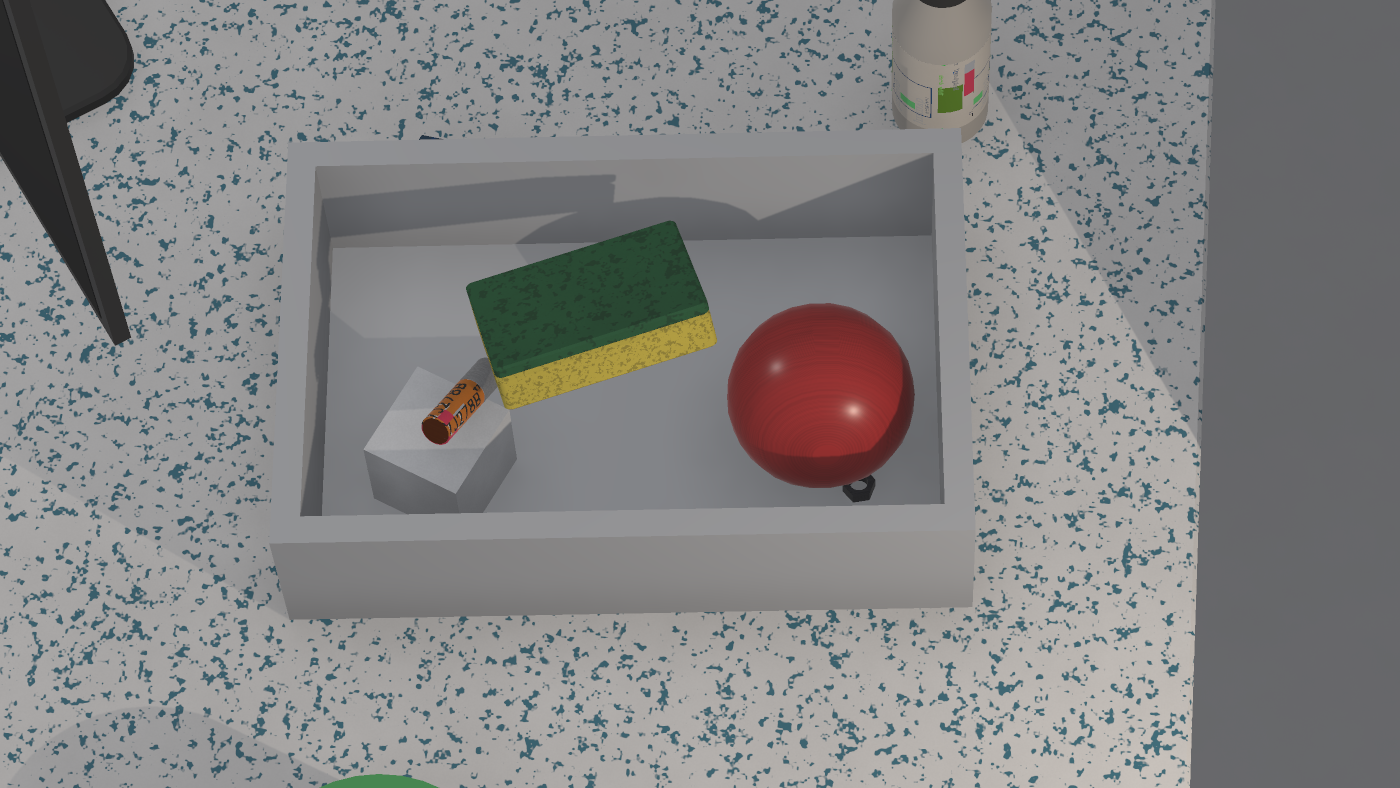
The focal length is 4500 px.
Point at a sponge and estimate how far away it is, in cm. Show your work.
Position in the image: (591, 314)
Edges: (485, 348), (698, 280)
Size in the image = sqrt((698 - 485)**2 + (348 - 280)**2) = 224 px
Physical size ~ 9.7 cm
Distance = focal length * physical size / size in the image = 4500 * 9.7 / 224 = 194.9 cm
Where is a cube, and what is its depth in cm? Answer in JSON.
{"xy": [433, 467], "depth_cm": 195.5}
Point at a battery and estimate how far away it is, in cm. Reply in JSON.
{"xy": [460, 403], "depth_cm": 194.8}
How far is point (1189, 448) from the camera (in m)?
2.002
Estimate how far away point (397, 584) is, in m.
1.947
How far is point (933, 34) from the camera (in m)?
2.004
